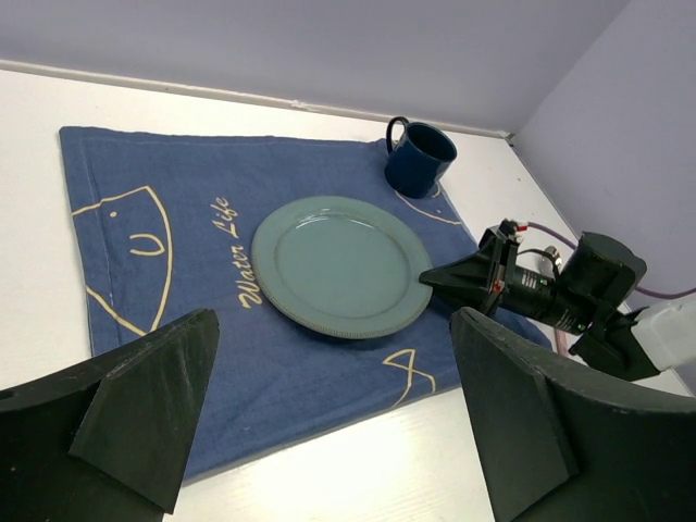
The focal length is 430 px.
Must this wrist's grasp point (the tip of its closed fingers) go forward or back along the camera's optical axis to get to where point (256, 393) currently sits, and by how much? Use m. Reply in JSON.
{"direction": "forward", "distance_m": 0.247}

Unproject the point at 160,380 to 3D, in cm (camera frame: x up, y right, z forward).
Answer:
(-2.9, -4.8, 10.7)

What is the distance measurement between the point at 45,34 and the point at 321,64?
0.373m

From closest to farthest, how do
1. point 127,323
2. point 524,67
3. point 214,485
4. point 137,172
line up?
point 214,485, point 127,323, point 137,172, point 524,67

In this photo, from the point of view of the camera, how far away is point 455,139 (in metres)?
0.856

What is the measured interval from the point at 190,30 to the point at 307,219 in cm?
31.2

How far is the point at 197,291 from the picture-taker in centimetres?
43.3

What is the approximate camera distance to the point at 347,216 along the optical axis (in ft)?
1.893

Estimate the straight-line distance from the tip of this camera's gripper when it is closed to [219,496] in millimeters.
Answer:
279

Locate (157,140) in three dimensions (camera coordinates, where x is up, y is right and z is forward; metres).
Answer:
(0.159, -0.244, 0.531)

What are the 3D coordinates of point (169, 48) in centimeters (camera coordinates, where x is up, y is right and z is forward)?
(30.6, -25.4, 58.9)

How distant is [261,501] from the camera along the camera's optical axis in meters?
0.355

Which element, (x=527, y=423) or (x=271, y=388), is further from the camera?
(x=271, y=388)

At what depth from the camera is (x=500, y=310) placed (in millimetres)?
595

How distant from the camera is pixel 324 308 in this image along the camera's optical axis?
1.574 ft

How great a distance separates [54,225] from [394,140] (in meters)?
0.537

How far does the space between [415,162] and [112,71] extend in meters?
0.447

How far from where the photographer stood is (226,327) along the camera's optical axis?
1.389 feet

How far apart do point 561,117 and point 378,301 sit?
26.57 inches

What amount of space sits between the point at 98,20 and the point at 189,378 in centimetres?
59.9

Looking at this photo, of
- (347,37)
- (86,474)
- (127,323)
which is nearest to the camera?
(86,474)

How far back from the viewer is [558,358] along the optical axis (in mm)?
97

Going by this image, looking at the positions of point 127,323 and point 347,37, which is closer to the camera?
point 127,323

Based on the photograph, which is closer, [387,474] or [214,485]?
[214,485]

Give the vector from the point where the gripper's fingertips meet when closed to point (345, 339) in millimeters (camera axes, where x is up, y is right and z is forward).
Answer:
(-64, -1, 319)

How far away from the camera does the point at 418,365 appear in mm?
478

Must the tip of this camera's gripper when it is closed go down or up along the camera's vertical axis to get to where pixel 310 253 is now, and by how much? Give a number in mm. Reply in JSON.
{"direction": "up", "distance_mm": 32}
